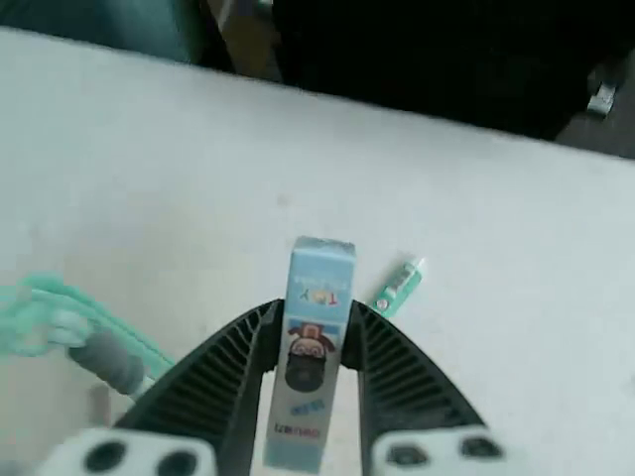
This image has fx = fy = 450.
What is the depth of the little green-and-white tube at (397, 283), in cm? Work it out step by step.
Actual span ≈ 2.4 cm
Endpoints: (388, 275), (409, 293)
Apparent span = sqrt((409 - 388)^2 + (293 - 275)^2) = 28 px
Depth = focal length * actual span / apparent span = 450 * 2.4 / 28 = 38.6 cm
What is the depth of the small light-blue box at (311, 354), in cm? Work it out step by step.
Actual span ≈ 1.7 cm
Endpoints: (280, 351), (339, 358)
Apparent span = sqrt((339 - 280)^2 + (358 - 351)^2) = 59 px
Depth = focal length * actual span / apparent span = 450 * 1.7 / 59 = 13.0 cm
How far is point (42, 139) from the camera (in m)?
0.43
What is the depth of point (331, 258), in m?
0.12
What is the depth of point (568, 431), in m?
0.32
